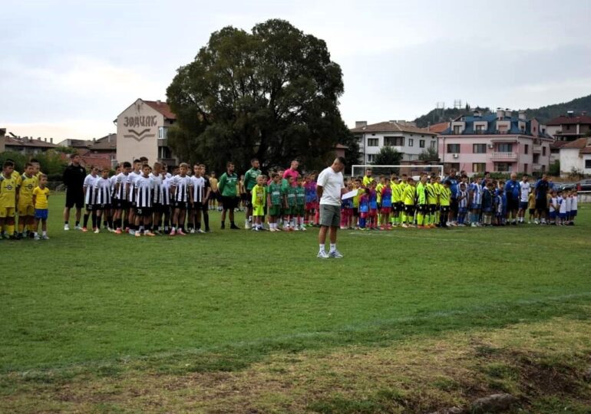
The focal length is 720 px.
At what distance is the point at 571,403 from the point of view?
7.28 m

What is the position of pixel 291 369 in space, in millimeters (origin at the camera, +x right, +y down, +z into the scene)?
(-40, 1538, 6754)

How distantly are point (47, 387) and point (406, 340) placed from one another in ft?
12.7

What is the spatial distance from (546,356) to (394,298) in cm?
295

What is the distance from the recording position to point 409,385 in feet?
21.7

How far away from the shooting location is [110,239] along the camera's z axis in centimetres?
1888

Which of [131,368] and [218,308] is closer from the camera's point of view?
[131,368]

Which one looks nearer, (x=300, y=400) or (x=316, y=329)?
(x=300, y=400)

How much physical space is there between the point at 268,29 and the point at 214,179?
3866cm

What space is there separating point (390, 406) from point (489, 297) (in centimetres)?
505

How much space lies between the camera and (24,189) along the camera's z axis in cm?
1864

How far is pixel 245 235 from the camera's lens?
69.6 feet

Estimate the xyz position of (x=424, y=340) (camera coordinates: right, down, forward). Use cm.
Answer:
(146, 150, 806)

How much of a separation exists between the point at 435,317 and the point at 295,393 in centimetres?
358

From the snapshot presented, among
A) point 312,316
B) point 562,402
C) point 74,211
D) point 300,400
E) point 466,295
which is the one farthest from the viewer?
point 74,211

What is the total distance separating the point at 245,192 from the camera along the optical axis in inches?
972

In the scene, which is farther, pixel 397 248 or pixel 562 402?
pixel 397 248

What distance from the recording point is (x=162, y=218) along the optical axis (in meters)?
22.2

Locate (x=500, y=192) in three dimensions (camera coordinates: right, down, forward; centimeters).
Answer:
(856, -62, 2984)

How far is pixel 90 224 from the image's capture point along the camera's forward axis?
25.7 meters

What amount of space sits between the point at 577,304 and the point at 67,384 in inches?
292

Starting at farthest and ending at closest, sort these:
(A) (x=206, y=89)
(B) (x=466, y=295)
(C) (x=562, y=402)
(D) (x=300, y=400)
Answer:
(A) (x=206, y=89) > (B) (x=466, y=295) > (C) (x=562, y=402) > (D) (x=300, y=400)

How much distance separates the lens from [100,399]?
5.80 m
